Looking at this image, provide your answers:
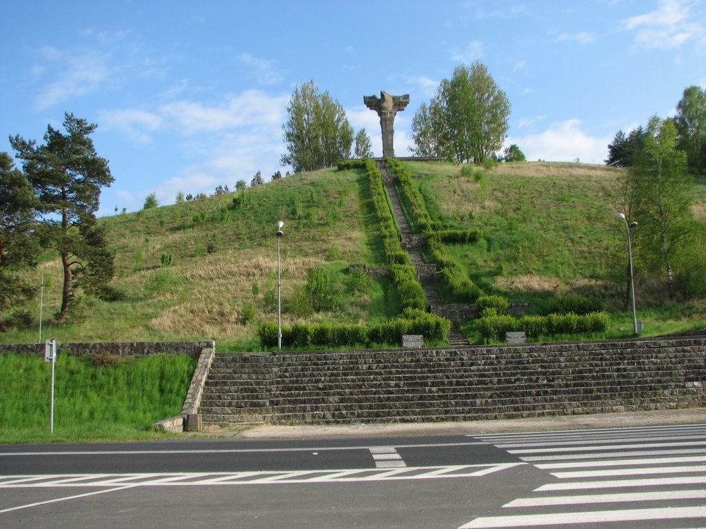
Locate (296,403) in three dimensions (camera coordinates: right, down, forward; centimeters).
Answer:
(-173, 423, 1745)

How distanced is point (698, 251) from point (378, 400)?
1971cm

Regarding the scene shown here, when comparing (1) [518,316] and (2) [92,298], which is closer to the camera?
(1) [518,316]

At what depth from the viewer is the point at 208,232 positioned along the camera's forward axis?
4484 cm

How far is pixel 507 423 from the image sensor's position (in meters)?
15.5

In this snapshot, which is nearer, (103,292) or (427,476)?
(427,476)

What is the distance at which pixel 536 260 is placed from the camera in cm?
3431

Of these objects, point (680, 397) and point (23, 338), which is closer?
point (680, 397)

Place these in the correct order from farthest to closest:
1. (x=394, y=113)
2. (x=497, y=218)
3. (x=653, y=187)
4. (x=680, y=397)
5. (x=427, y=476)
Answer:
1. (x=394, y=113)
2. (x=497, y=218)
3. (x=653, y=187)
4. (x=680, y=397)
5. (x=427, y=476)

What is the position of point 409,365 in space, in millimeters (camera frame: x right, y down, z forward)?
(1890, 3398, 19281)

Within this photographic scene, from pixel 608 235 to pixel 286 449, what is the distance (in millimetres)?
32335

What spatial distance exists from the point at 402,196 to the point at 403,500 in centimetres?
4366

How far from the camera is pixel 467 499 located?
7.00m

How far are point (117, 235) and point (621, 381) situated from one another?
4089 centimetres

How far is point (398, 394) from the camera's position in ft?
57.8

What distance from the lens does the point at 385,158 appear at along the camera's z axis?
60594mm

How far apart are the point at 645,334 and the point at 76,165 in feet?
86.5

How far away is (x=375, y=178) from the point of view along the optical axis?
54.2 metres

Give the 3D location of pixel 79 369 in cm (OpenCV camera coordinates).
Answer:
(-917, 353, 1923)

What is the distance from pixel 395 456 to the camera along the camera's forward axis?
10.3m

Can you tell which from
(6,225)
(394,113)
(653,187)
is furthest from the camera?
(394,113)

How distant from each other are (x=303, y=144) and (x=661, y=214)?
170 ft

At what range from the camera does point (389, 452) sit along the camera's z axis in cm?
1080
